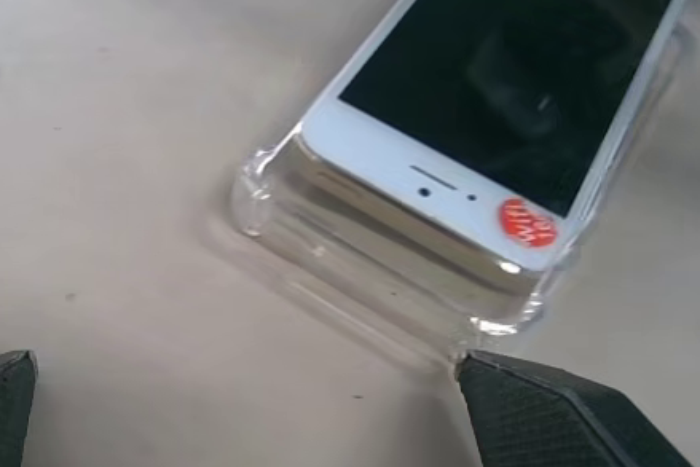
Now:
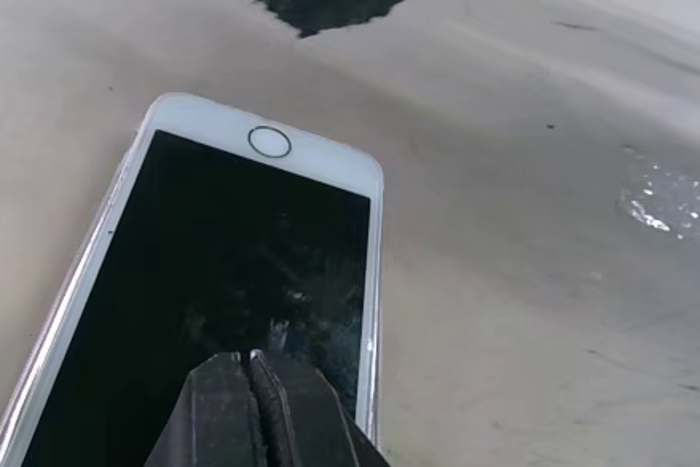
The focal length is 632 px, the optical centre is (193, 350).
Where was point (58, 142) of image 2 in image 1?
out of view
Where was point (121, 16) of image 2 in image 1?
out of view
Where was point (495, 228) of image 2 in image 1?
out of view
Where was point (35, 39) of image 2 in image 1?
out of view
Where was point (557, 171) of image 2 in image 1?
out of view
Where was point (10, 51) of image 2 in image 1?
out of view
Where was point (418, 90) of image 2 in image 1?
out of view
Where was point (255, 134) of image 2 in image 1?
out of view
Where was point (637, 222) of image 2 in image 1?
out of view
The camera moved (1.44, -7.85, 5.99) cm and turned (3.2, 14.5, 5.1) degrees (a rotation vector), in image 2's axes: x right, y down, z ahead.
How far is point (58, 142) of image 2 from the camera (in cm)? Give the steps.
Same point in image 1: out of view, so can't triangulate
Depth by eye: about 13.4 cm
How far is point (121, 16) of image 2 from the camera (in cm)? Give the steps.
Same point in image 1: out of view, so can't triangulate
Depth by eye: about 16.2 cm
